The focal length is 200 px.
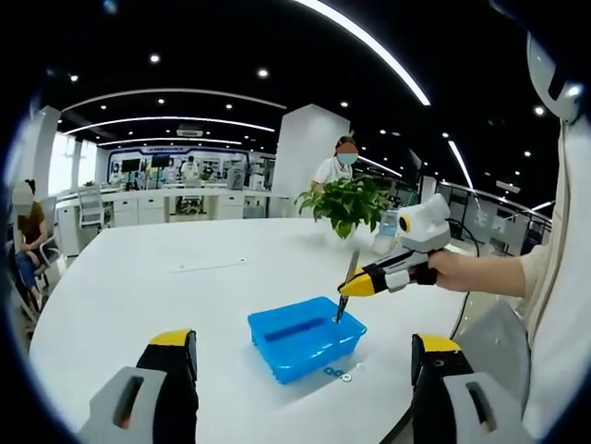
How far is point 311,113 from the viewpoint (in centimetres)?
256.1

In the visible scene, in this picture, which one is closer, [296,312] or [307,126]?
[296,312]

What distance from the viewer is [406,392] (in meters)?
0.207

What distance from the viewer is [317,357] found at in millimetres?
237

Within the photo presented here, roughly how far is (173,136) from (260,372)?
227.18 inches

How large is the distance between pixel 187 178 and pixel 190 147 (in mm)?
1662

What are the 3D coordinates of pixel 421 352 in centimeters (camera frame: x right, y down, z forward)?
(6.0, 5.9, 7.6)

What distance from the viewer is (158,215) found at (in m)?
1.856

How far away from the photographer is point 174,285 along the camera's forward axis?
394 millimetres

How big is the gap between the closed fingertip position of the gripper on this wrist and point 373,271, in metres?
0.172

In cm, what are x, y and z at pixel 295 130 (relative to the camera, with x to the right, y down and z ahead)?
(-19.4, -179.2, 289.0)

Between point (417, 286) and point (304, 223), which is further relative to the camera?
point (304, 223)

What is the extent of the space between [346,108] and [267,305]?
360.5 centimetres

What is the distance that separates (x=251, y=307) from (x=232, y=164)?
5797 millimetres

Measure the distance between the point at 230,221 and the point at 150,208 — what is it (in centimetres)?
162.1

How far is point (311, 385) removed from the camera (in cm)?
22.8

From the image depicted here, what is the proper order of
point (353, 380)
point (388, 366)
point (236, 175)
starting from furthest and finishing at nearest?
point (236, 175) → point (388, 366) → point (353, 380)

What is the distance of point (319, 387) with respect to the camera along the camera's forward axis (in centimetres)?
22.7

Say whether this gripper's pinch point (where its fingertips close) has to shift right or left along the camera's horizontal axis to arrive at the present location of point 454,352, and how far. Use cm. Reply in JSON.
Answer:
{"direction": "right", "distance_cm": 7.2}

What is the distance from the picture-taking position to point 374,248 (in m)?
0.869

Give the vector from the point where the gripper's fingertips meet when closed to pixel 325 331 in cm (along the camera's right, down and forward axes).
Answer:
(3.3, 12.1, 23.3)

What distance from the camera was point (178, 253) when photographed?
55.6 centimetres

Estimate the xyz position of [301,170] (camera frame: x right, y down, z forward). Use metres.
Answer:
(-0.078, -1.019, 2.797)

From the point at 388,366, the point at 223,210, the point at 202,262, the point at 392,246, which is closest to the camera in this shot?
the point at 388,366

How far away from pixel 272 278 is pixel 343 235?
15.09 inches

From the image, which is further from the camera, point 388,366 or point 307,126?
point 307,126

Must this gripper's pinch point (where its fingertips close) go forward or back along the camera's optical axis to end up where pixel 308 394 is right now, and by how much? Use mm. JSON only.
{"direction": "forward", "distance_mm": 96}
